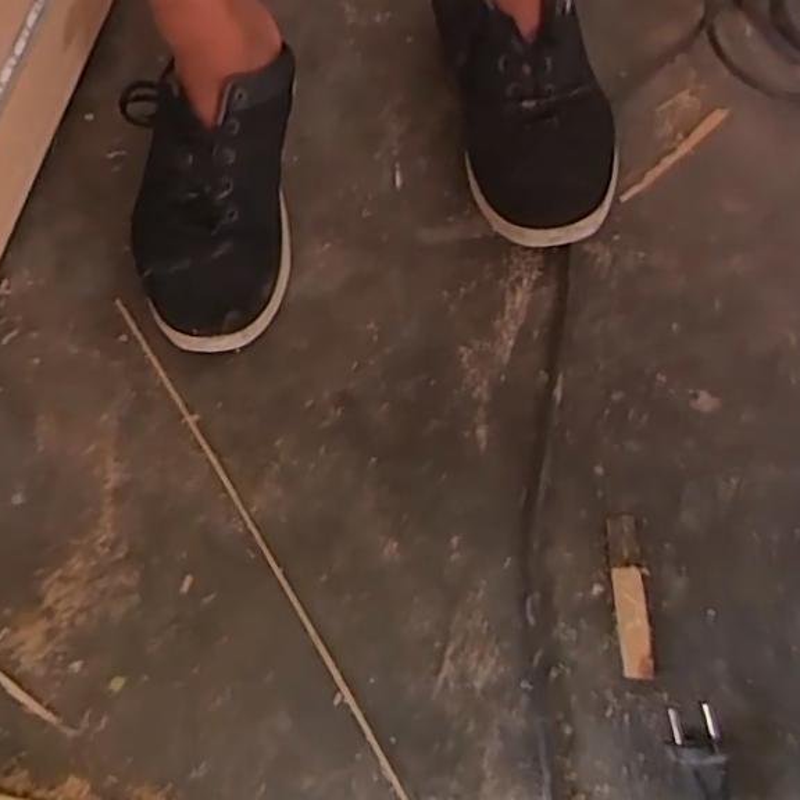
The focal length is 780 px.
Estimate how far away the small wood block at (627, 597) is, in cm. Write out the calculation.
Endpoints: (621, 515), (638, 680)
Real size ≈ 9.8 cm
Size in pixels = sqrt((638 - 621)^2 + (680 - 515)^2) = 166 px
Distance = focal length * real size / size in pixels = 780 * 9.8 / 166 = 46.0 cm
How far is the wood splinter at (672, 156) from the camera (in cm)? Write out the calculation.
Endpoints: (624, 202), (726, 108)
Real size ≈ 10.4 cm
Size in pixels = sqrt((726 - 624)^2 + (202 - 108)^2) = 139 px
Distance = focal length * real size / size in pixels = 780 * 10.4 / 139 = 58.4 cm
